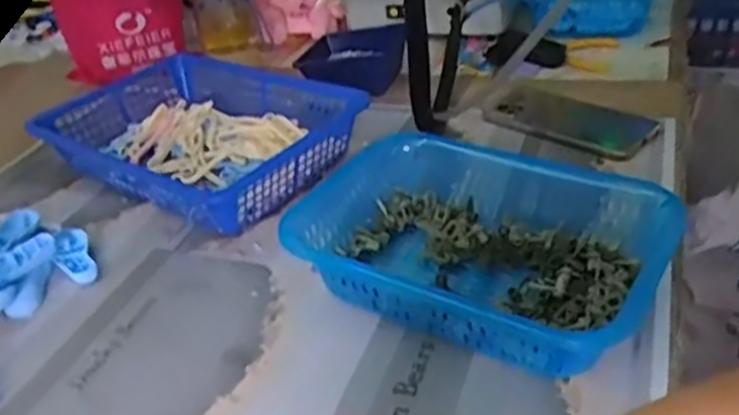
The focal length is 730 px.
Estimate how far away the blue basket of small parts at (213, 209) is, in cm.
73.4
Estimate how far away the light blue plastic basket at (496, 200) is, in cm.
53.9
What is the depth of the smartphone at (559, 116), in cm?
73.6
